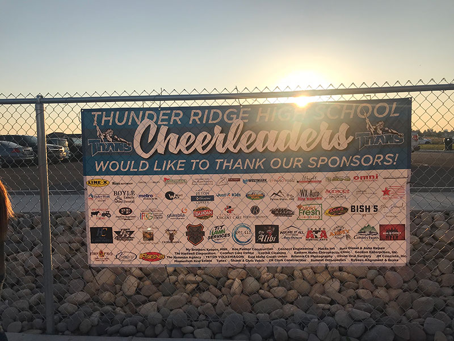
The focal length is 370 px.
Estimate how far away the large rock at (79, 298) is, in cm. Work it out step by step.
Edges: (66, 302), (88, 293)
Physical span ≈ 27.8 cm
Span in pixels = √((88 - 66)² + (302 - 293)²) = 24 px
Distance = focal length · physical span / span in pixels = 370 · 27.8 / 24 = 428.6 cm
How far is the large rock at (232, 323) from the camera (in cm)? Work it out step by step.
Edges: (232, 313), (232, 337)
Physical span ≈ 24.1 cm
Span in pixels = 337 - 313 = 24 px
Distance = focal length · physical span / span in pixels = 370 · 24.1 / 24 = 371.5 cm
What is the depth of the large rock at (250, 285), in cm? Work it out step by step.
Edges: (250, 276), (250, 294)
Physical span ≈ 22.3 cm
Span in pixels = 294 - 276 = 18 px
Distance = focal length · physical span / span in pixels = 370 · 22.3 / 18 = 458.4 cm
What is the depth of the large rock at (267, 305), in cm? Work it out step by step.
Edges: (254, 312), (279, 301)
Physical span ≈ 31.2 cm
Span in pixels = √((279 - 254)² + (312 - 301)²) = 27 px
Distance = focal length · physical span / span in pixels = 370 · 31.2 / 27 = 427.6 cm
